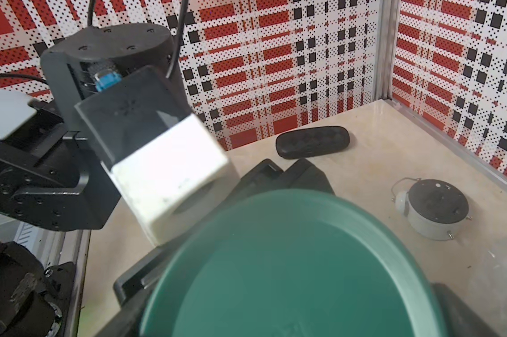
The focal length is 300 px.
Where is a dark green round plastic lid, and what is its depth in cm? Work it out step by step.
Location: (293, 319)
Edges: (149, 302), (435, 302)
Size in the image = 435 - 149 = 286 px
Physical size ≈ 7.6 cm
Distance from the camera = focal length · physical size / size in the image = 300 · 7.6 / 286 = 8.0 cm
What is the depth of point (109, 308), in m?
0.440
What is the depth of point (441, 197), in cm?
48.3
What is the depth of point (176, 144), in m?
0.092
